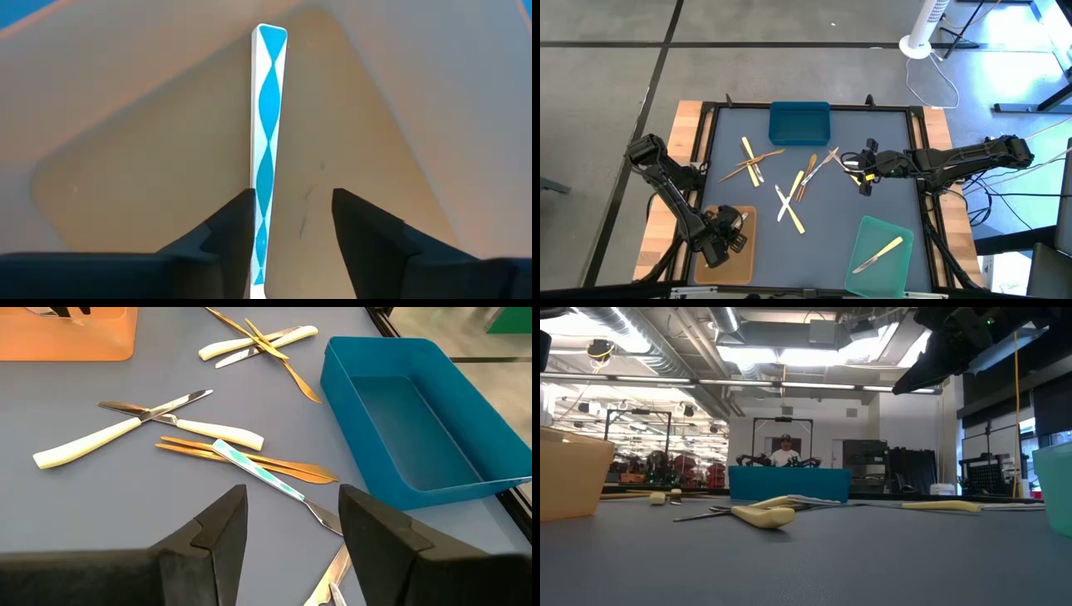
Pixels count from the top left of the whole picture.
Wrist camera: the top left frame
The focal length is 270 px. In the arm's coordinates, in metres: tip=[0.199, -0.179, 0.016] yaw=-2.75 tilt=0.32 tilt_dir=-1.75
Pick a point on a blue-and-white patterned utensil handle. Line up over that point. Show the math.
Blue-and-white patterned utensil handle: at (266, 132)
Where the gripper would land: (275, 182)
Offset right in the picture ≈ -0.006 m
Offset up in the picture ≈ 0.026 m
Picture right, in the arm's axes = (cos(yaw), sin(yaw)) = (cos(-2.75), sin(-2.75)) = (-0.924, -0.382)
Picture up, in the arm's axes = (-sin(yaw), cos(yaw)) = (0.382, -0.924)
Move = offset right × picture right + offset up × picture up = -0.006 × (-0.924, -0.382) + 0.026 × (0.382, -0.924) = (0.015, -0.022) m
New position = tip + move = (0.199, -0.179) + (0.015, -0.022) = (0.214, -0.201) m
Length of the move = √(0.015² + (-0.022)²) = 0.027 m
Already lined up (within 0.02 m)? 0.027 ≥ 0.02, so no
